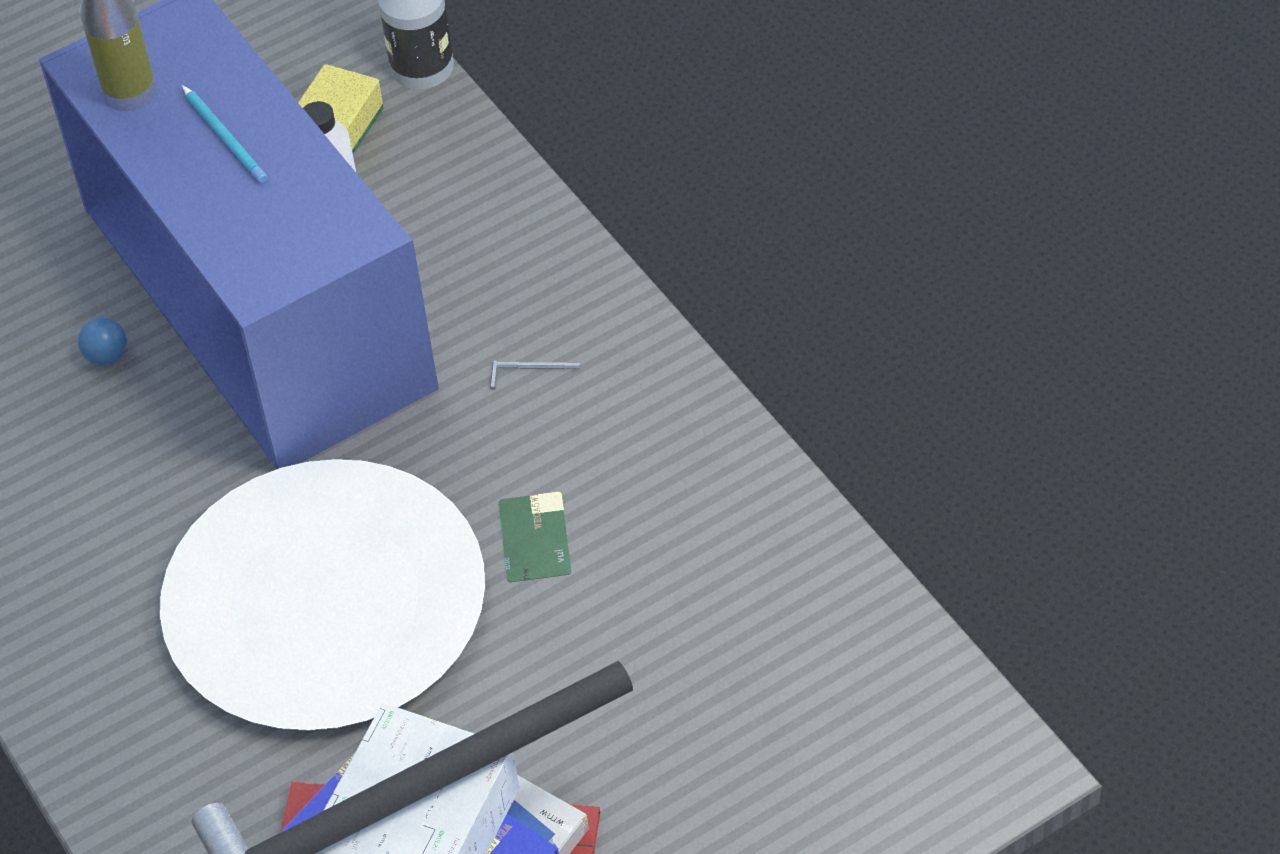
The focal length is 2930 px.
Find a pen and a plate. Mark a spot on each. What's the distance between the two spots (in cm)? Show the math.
Pen: at (225, 135), depth: about 247.7 cm
Plate: at (322, 594), depth: about 243.1 cm
Offset across the image: about 39.5 cm
Depth offset = 247.7 - 243.1 = 4.6 cm
Total distance = sqrt(offset across the image^2 + depth offset^2) = sqrt(39.5^2 + 4.6^2) = 39.8 cm
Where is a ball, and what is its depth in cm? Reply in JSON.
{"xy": [102, 341], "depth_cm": 256.7}
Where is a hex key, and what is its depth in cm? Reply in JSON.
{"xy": [527, 365], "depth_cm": 256.8}
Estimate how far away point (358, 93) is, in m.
2.73
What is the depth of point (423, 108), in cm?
277.0
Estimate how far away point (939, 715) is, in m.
2.33
